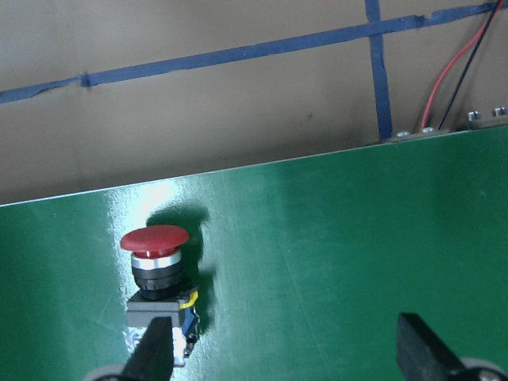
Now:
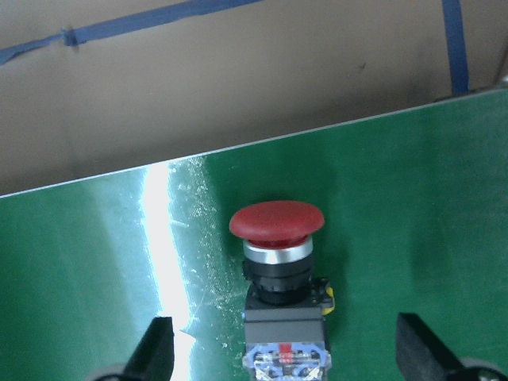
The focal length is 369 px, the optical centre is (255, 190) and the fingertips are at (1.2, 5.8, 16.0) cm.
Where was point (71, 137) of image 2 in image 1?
[79, 158]
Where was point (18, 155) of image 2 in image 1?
[36, 169]
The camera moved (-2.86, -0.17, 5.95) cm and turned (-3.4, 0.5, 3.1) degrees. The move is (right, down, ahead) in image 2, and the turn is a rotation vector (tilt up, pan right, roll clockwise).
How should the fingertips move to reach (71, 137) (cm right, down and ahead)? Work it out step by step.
In image 1: (79, 158)
Lens distortion: small
Corrected for the turn = (79, 158) rotated by (3.4, -0.5, -3.1) degrees = (72, 145)
Shift in y = 145 - 137 = 8 px, too small to triangulate
Depth ≈ 25.2 cm
Right of the camera = (x - centre x) * depth / focal length = (71 - 255) * 25.2 / 369 = -12.6 cm
Down from the camera = (y - centre y) * depth / focal length = (137 - 190) * 25.2 / 369 = -3.6 cm
Offset = (right, down, depth) - fingertips = (-12.6, -3.6, 25.2) - (1.2, 5.8, 16.0) = (-13.8, -9.4, 9.2) cm
Would closing now pinch that exact spot? no
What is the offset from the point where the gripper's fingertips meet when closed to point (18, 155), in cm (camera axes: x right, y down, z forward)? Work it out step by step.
In image 1: (36, 169)
Lens distortion: small
Corrected for the turn = (36, 169) rotated by (3.4, -0.5, -3.1) degrees = (29, 159)
Shift in x = 29 - 18 = 11 px
Pixels from centre = 29 - 255 = -226 px
Depth = (focal length * move right - pixels from centre * move ahead) / shift = (369 * (-2.86) - (-226) * 5.95) / 11 = (-1055.34 - (-1344.7)) / 11 = 289.36 / 11 = 26.3 cm
Right of the camera = (x - centre x) * depth / focal length = (18 - 255) * 26.3 / 369 = -16.9 cm
Down from the camera = (y - centre y) * depth / focal length = (155 - 190) * 26.3 / 369 = -2.5 cm
Offset = (right, down, depth) - fingertips = (-16.9, -2.5, 26.3) - (1.2, 5.8, 16.0) = (-18.1, -8.3, 10.3) cm
Would closing now pinch that exact spot? no
